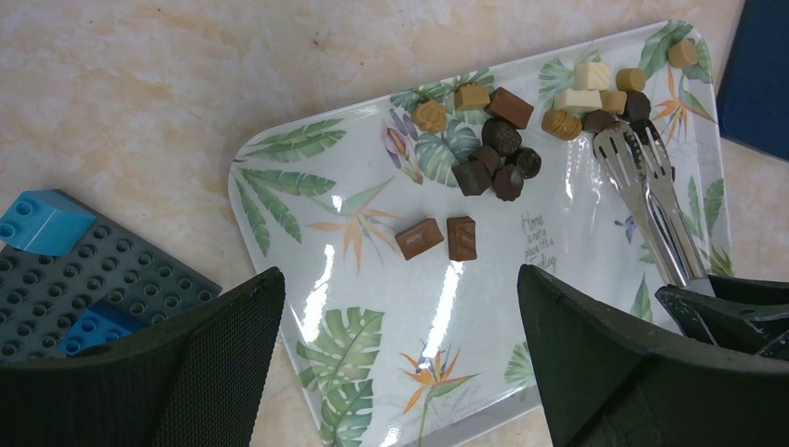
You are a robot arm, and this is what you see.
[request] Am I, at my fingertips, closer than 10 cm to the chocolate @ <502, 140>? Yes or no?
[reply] No
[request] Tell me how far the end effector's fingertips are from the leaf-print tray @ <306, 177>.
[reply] Looks like 18.3 cm.
